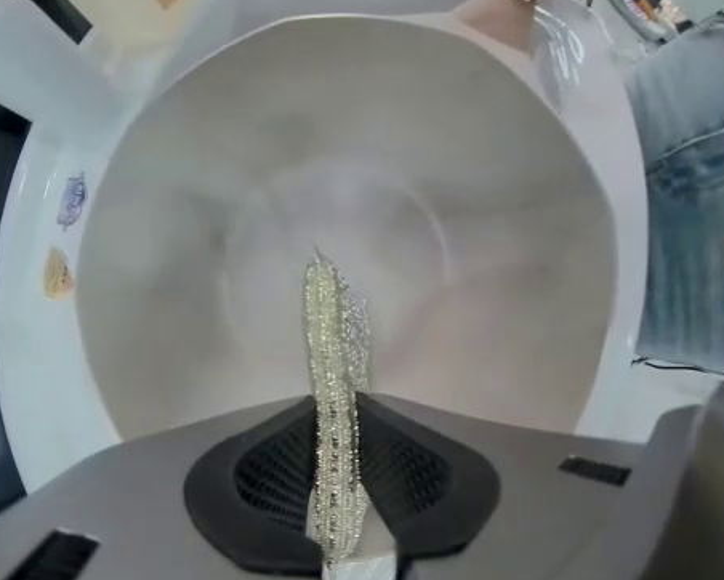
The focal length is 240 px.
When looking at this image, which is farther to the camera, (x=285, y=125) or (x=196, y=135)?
(x=285, y=125)

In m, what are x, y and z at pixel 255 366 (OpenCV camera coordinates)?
(-0.086, 0.064, 0.182)

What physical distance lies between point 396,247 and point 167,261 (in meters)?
0.17

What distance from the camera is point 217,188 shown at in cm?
16.2

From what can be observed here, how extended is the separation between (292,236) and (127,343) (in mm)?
145

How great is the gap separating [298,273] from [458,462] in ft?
0.53

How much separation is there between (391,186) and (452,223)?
5.4 cm

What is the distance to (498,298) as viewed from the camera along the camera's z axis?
0.17m

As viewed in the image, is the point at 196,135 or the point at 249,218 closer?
the point at 196,135

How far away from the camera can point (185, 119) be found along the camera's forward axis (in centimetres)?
11.7

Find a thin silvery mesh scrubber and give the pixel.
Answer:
(330,343)

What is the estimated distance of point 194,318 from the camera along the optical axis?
0.16 meters

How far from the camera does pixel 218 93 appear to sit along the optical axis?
0.389ft

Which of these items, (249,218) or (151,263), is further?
(249,218)

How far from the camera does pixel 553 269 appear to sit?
145 millimetres

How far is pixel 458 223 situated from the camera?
0.17 m

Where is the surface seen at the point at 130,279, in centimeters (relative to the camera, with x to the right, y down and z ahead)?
(-15.9, -0.6, 12.4)

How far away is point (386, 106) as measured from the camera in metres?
0.15
